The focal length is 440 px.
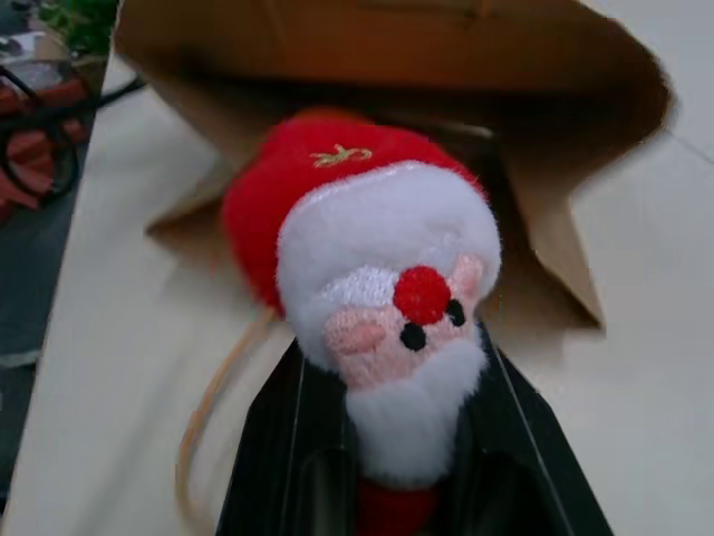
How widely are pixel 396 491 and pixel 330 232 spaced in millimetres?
38

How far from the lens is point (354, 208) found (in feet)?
0.221

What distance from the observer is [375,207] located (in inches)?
2.64

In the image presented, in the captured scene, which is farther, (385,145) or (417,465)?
(385,145)

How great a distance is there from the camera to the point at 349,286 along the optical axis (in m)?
0.063

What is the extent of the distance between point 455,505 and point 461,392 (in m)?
0.015

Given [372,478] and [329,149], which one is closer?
[372,478]

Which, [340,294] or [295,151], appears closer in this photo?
[340,294]

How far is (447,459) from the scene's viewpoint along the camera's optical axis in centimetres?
6.1

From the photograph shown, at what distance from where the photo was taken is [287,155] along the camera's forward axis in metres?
0.086

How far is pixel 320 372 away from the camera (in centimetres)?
6.6

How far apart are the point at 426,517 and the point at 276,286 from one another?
0.043 m

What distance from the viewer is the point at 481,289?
2.87 inches

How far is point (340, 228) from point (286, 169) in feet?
0.074

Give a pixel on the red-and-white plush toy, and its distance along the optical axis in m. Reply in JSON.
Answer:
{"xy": [375, 269], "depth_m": 0.064}

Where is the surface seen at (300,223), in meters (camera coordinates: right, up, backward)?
(-0.008, 0.006, -0.070)

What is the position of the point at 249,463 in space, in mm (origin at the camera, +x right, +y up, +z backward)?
(-13, -26, -57)

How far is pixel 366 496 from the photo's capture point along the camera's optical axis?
6.3cm
